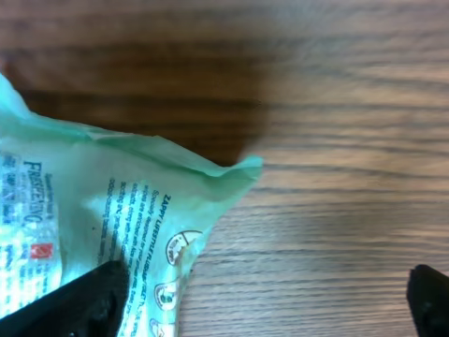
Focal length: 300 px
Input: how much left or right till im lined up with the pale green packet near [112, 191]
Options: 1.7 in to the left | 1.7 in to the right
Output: 1.7 in to the left
